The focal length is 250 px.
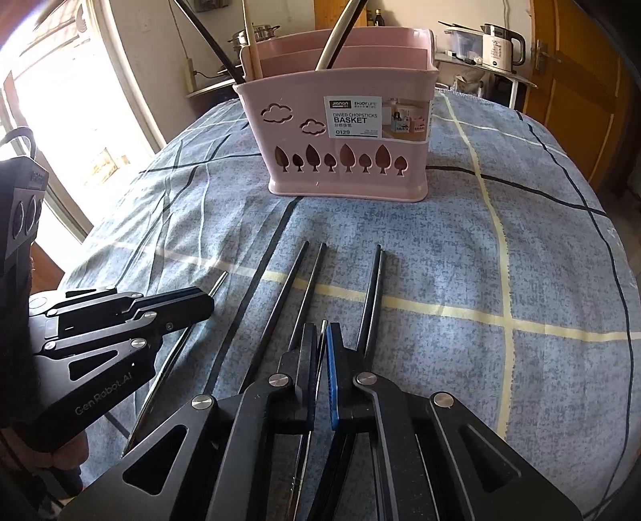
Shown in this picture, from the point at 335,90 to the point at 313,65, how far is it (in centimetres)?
5.1

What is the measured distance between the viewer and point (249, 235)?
0.191 m

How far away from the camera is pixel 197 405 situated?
0.063m

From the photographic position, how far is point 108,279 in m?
0.201

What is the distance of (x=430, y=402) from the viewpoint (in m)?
0.062

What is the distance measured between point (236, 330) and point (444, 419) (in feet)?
0.418

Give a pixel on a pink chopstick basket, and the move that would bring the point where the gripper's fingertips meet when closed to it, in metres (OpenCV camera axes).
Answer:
[344, 132], offset (0.017, -0.134, 0.028)

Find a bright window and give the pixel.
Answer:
(60, 100)

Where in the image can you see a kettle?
(500, 43)

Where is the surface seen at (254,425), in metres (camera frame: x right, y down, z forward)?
(-0.018, 0.044, 0.057)

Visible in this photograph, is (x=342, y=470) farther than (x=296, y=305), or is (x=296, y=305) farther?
(x=296, y=305)

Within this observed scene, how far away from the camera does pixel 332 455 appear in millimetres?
98

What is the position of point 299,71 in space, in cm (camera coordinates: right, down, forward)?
(-1.6, -16.0, 15.2)

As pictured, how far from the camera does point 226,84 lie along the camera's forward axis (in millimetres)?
985

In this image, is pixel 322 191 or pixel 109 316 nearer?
pixel 109 316

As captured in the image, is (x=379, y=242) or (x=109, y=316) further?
(x=379, y=242)

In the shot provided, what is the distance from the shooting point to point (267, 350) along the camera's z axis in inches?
5.38

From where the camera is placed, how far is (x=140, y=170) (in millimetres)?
352

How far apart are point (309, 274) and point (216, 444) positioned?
119 millimetres

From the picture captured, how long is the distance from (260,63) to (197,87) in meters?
1.472
